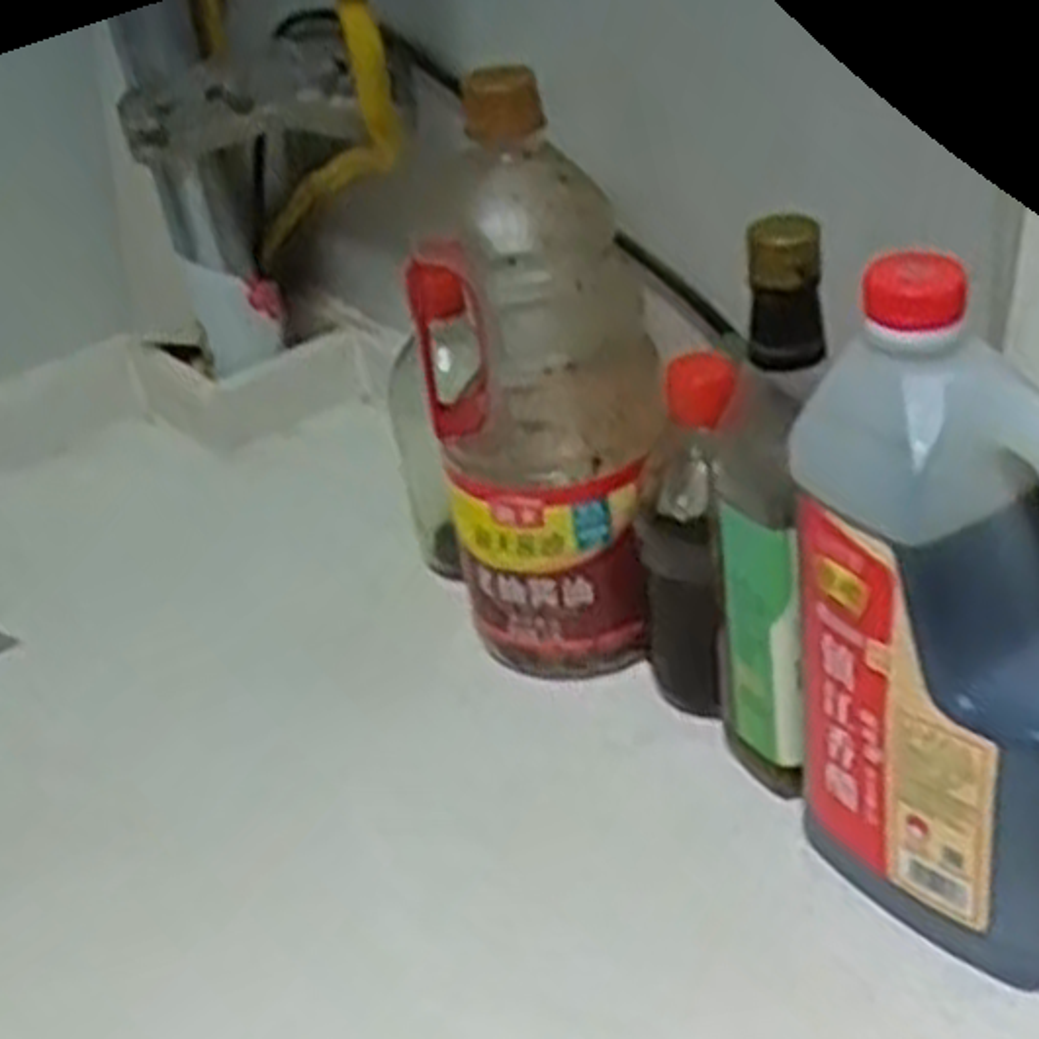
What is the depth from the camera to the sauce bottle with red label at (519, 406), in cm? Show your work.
Opposite edges: (480, 70), (602, 673)
True size across the view ≈ 30.0 cm
Apparent size = √((602 - 480)² + (673 - 70)²) = 615 px
Focal length ≈ 1510 px
Distance from the camera = focal length · true size / apparent size = 1510 · 30.0 / 615 = 73.7 cm
